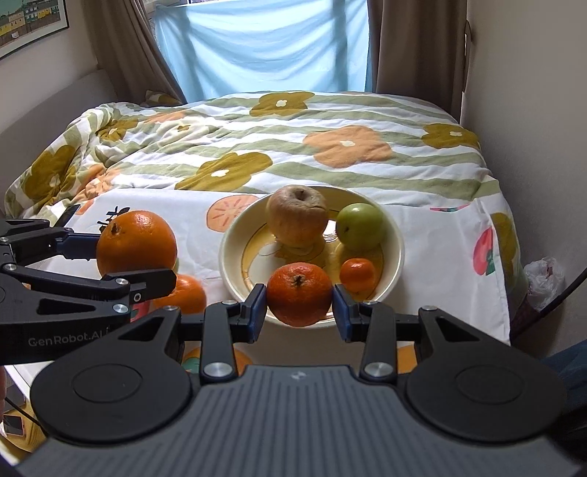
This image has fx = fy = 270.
[request] distance from camera to the small mandarin near 358,275?
[reply] Maybe 25.7cm.
[request] closest to cam between the pale wrinkled apple near 296,215 and pixel 320,128?
[reply] The nearer one is the pale wrinkled apple near 296,215.
[request] Assess if the green apple near 361,226 is at a larger distance from the camera than the flowered quilt near 294,147.
[reply] No
[request] Camera-to-pixel 90,175 range?
[reply] Around 90.1cm.
[request] Which has the larger distance to the camera, pixel 364,272 or pixel 137,279?
[reply] Pixel 364,272 is deeper.
[request] From the camera's viewpoint, is pixel 426,303 closer in than pixel 116,55?
[reply] Yes
[request] Calculate the distance from pixel 426,303 to the green apple near 361,226.
[reply] Somewhere around 11.0cm.
